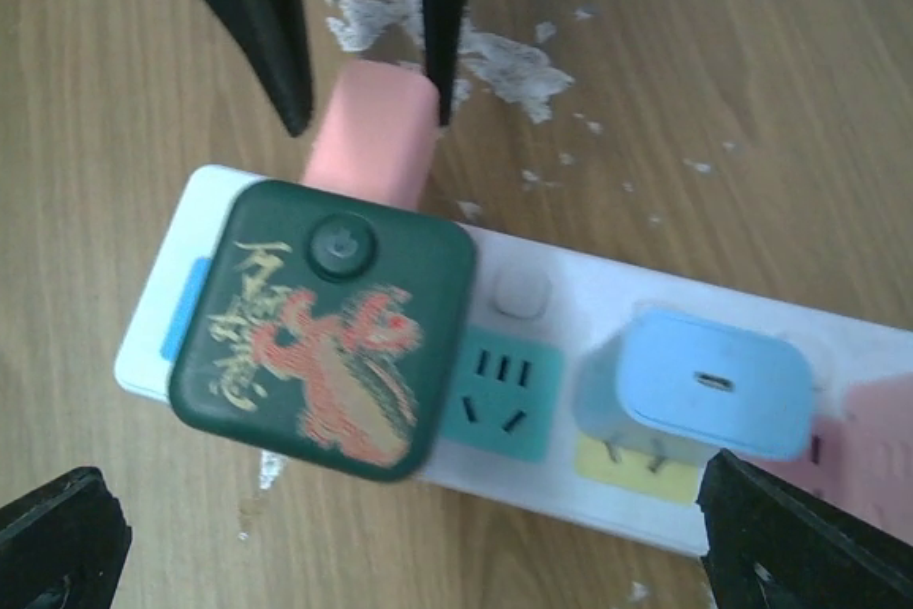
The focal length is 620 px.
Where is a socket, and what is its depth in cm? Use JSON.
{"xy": [507, 378], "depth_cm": 18.1}
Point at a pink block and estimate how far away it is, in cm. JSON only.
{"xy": [372, 154], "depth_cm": 15.4}
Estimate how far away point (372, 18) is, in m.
0.257
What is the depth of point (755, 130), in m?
0.235
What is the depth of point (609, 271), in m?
0.189
